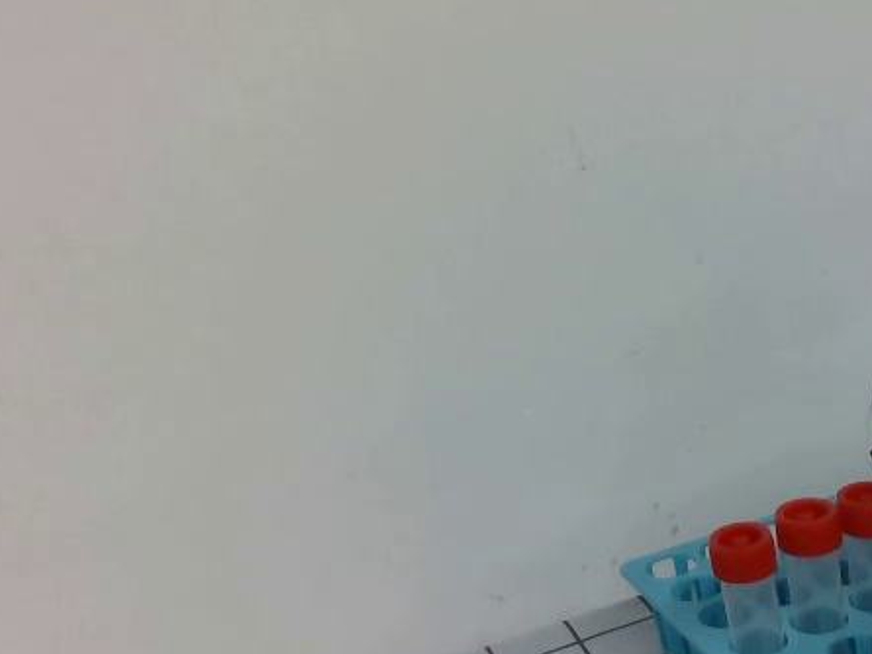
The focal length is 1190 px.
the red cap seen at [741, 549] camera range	499 mm
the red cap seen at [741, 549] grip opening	27 mm
